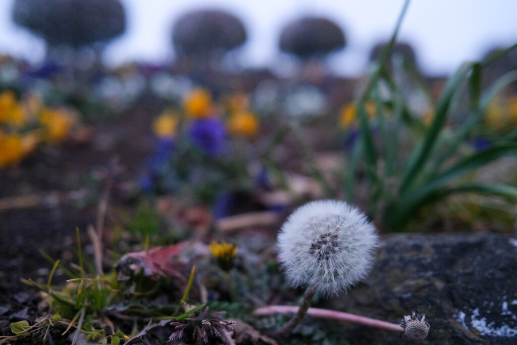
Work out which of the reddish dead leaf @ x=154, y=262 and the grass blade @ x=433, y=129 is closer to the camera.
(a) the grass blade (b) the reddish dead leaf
b

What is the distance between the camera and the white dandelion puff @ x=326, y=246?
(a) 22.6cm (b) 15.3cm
b

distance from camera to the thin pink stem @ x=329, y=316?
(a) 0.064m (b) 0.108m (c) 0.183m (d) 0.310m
c

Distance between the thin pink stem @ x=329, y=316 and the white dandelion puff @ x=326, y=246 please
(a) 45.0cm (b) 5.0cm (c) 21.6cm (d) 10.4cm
b

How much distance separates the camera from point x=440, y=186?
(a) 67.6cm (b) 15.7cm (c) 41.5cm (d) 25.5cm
d

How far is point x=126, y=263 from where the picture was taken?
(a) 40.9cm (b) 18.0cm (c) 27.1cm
b

